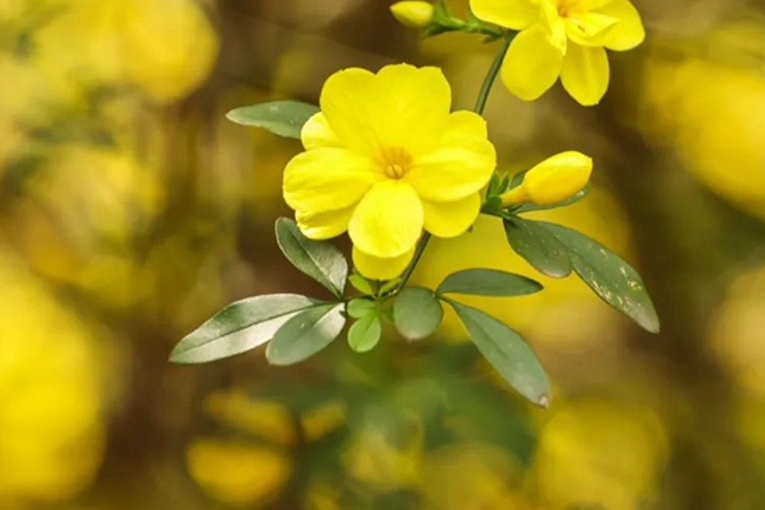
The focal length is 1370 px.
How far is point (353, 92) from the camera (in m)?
0.268
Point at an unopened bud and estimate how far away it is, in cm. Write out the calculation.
Location: (552, 180)
Edge pixels: (503, 204), (591, 161)
Apparent span = sqrt((591 - 503)^2 + (204 - 161)^2) = 98 px
Physical span ≈ 1.9 cm
Distance = focal length * physical span / apparent span = 1370 * 1.9 / 98 = 26.6 cm
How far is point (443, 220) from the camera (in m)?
0.260
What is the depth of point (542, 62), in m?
0.275
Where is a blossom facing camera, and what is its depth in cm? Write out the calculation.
Location: (387, 165)
Edge pixels: (320, 238), (451, 92)
Apparent span = sqrt((451 - 320)^2 + (238 - 92)^2) = 196 px
Physical span ≈ 3.8 cm
Distance = focal length * physical span / apparent span = 1370 * 3.8 / 196 = 26.6 cm
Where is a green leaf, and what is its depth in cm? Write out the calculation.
Location: (239, 327)
Edge pixels: (169, 359), (307, 296)
Apparent span = sqrt((307 - 169)^2 + (359 - 296)^2) = 152 px
Physical span ≈ 3.0 cm
Distance = focal length * physical span / apparent span = 1370 * 3.0 / 152 = 27.0 cm
